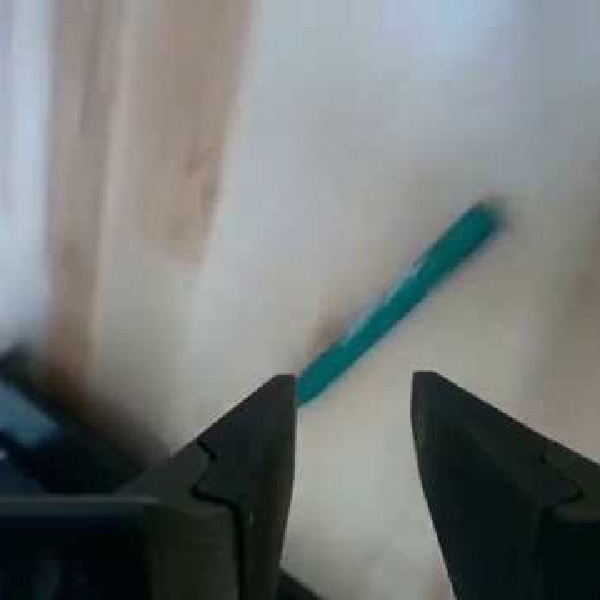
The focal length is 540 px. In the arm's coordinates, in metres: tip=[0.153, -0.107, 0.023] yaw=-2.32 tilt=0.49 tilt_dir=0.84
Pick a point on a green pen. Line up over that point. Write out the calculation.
Green pen: at (395, 304)
Where the gripper would land: (415, 334)
Gap right in the image ≈ -0.005 m
Gap up in the image ≈ 0.008 m
Image right, in the arm's axes = (cos(yaw), sin(yaw)) = (cos(-2.32), sin(-2.32)) = (-0.681, -0.732)
Image up, in the arm's axes = (-sin(yaw), cos(yaw)) = (0.732, -0.681)
Move = gap right × image right + gap up × image up = -0.005 × (-0.681, -0.732) + 0.008 × (0.732, -0.681) = (0.009, -0.002) m
Goal = tip + move = (0.153, -0.107) + (0.009, -0.002) = (0.162, -0.109) m
Distance to move = √(0.009² + (-0.002)²) = 0.009 m
Lined up already (within 0.02 m)? 0.009 < 0.02, so yes
